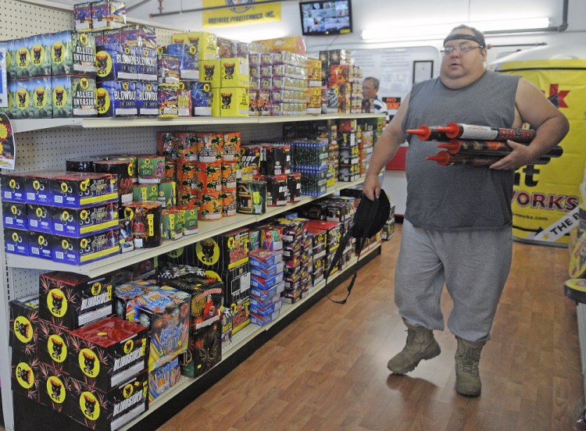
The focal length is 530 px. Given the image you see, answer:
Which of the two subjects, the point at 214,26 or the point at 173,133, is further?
the point at 214,26

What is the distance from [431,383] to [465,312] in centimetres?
48

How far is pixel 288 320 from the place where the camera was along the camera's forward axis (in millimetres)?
3666

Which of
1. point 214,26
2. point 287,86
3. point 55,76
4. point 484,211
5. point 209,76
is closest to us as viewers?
point 55,76

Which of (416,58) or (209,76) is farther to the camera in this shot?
(416,58)

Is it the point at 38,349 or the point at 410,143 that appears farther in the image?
the point at 410,143

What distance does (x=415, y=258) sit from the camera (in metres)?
2.79

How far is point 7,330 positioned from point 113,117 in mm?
1065

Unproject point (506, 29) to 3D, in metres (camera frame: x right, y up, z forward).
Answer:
(2.57, 2.24, 6.39)

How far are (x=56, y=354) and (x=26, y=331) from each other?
21 cm

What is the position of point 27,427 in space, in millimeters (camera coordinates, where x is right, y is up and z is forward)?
(-1182, -945, 2365)

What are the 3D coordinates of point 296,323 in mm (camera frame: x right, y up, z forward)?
(25, -754, 3699)

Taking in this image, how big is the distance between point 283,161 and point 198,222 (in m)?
0.96

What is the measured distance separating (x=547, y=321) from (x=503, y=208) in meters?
1.69

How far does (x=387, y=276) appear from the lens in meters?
4.81

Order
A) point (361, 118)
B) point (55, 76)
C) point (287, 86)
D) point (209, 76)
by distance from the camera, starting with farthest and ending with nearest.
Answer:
point (361, 118) → point (287, 86) → point (209, 76) → point (55, 76)

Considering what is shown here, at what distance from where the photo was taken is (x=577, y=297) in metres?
1.69

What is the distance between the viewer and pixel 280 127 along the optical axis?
4.59 m

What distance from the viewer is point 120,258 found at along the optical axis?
218cm

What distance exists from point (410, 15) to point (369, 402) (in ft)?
18.7

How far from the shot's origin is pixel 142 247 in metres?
2.36

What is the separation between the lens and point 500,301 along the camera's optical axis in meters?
4.18

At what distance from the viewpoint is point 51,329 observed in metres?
2.17
